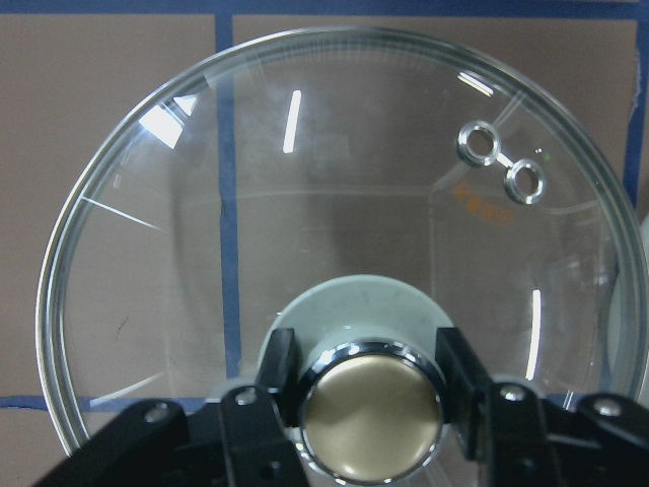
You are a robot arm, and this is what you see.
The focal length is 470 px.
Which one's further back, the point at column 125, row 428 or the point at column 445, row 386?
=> The point at column 445, row 386
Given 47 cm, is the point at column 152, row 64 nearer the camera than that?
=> Yes
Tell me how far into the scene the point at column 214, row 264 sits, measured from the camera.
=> 26.8 cm
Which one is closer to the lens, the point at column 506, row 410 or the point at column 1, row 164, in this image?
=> The point at column 506, row 410
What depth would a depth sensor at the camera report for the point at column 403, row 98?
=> 24.8 cm
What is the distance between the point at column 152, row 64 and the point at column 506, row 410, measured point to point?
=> 23.1 cm
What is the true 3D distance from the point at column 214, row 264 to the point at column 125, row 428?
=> 17.4 cm
